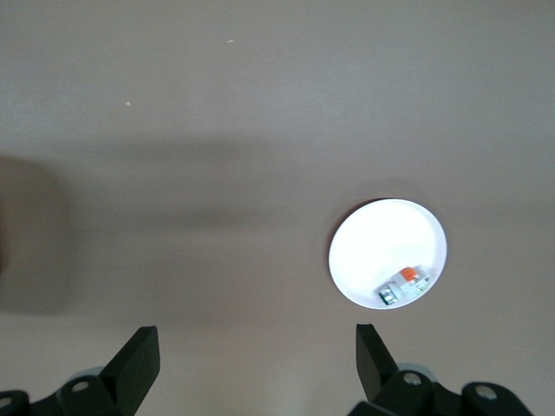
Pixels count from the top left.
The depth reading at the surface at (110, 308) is 55 cm.
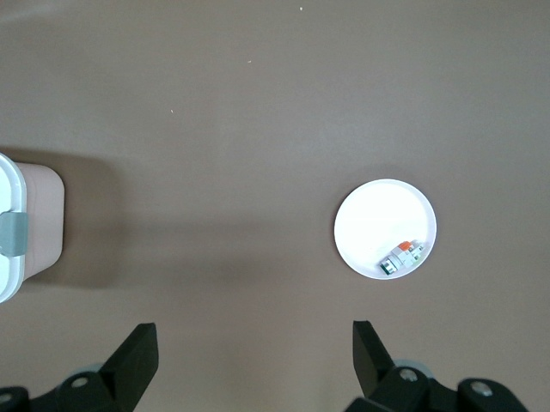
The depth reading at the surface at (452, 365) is 64 cm.
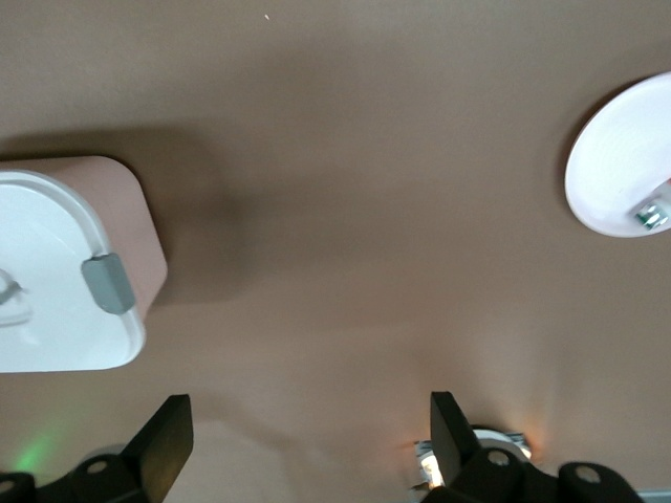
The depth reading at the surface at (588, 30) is 40 cm.
